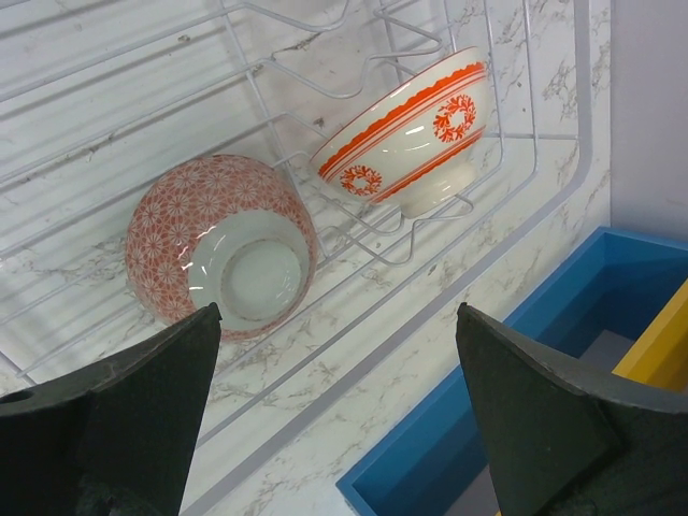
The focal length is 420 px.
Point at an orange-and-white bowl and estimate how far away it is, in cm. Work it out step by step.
Pixel: (400, 155)
Opposite edges: (346, 195), (487, 100)
Size in pixels = √((487 - 346)² + (195 - 100)²) = 170 px
Physical size ≈ 8.8 cm
Depth = focal length · physical size / size in pixels = 420 · 8.8 / 170 = 21.7 cm
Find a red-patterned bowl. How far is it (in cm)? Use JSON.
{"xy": [220, 233], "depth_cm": 20.8}
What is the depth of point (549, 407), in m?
0.083
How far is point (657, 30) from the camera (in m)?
0.452
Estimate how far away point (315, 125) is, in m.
0.300
